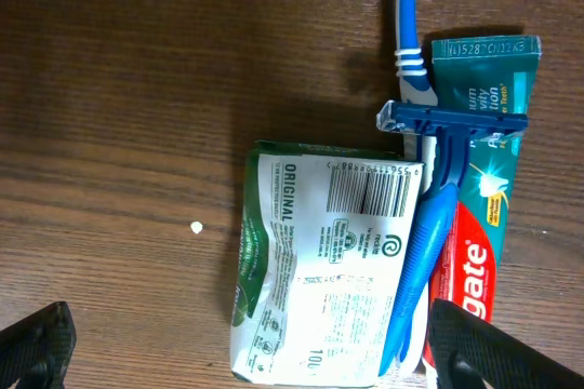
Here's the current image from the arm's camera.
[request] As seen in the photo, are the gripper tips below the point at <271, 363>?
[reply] No.
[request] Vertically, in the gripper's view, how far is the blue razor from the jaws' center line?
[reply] Up: 4.5cm.
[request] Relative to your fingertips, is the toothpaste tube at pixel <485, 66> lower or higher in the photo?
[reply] Higher.
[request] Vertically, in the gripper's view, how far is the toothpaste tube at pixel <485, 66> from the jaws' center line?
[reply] Up: 6.1cm.
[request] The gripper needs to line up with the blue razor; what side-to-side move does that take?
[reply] Right: 6.6cm.
